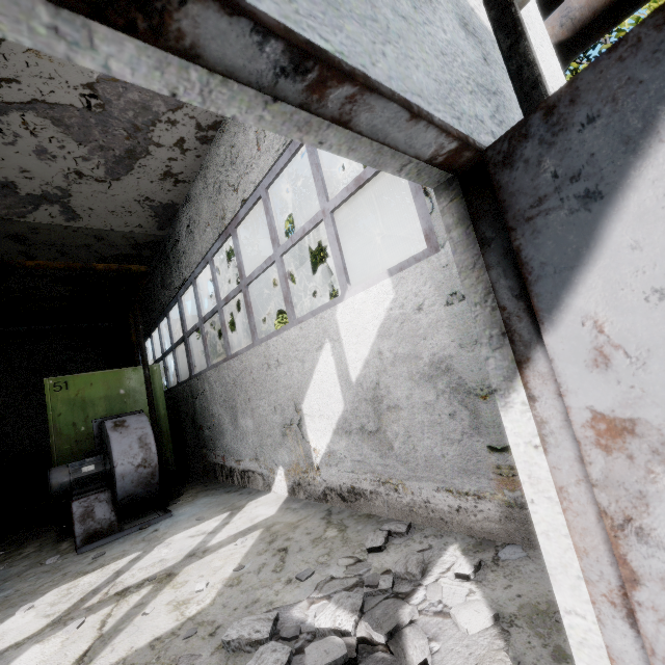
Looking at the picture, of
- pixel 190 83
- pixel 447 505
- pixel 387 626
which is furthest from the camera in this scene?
pixel 447 505

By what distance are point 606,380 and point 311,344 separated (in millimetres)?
4100

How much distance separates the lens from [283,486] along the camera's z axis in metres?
5.67

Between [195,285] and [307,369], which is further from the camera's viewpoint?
[195,285]

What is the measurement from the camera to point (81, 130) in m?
5.82

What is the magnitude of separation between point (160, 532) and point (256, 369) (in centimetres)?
293

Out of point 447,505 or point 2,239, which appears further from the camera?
point 2,239

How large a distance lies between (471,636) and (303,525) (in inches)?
102

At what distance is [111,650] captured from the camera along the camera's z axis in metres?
2.64

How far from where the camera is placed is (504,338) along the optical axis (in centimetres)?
98

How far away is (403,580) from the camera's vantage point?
265 cm

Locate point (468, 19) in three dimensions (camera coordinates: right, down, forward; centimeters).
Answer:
(49, -112, 119)

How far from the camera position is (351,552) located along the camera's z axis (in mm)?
3283

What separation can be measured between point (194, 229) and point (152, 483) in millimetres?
5509

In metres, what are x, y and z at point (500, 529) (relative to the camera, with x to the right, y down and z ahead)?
(1.45, 1.70, 2.87)

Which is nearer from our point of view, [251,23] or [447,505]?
[251,23]

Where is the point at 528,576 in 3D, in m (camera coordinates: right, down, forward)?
(1.40, 1.75, 2.38)

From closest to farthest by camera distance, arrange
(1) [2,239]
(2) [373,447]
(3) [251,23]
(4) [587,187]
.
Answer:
(3) [251,23], (4) [587,187], (2) [373,447], (1) [2,239]

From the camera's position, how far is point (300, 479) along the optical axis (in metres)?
5.23

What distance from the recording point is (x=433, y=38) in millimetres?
915

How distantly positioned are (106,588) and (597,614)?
4.85 m

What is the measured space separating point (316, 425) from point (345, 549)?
5.58ft

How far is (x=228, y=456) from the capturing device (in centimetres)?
745
